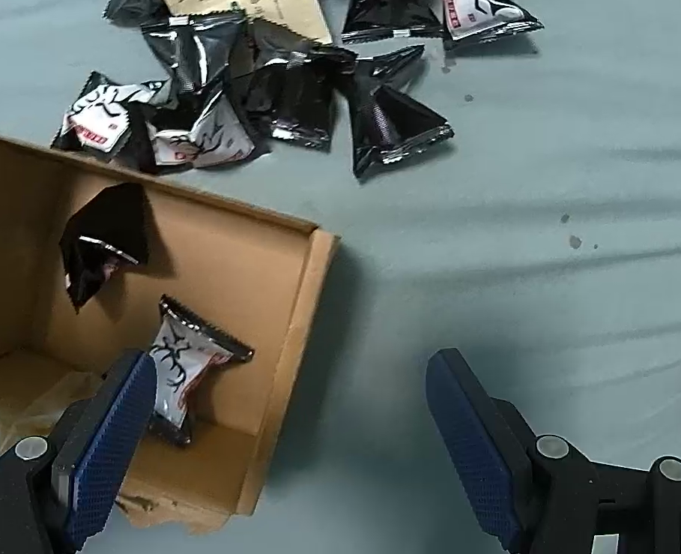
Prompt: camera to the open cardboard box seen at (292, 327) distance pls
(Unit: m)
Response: About 0.172 m.

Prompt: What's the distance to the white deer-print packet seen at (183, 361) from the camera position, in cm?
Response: The depth is 21.9 cm.

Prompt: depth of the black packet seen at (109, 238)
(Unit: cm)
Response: Approximately 21.5 cm.

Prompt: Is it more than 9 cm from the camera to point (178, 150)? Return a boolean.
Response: True

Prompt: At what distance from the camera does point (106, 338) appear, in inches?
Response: That's 9.6 in.

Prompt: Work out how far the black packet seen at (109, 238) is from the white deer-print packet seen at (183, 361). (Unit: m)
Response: Best guess: 0.074 m.

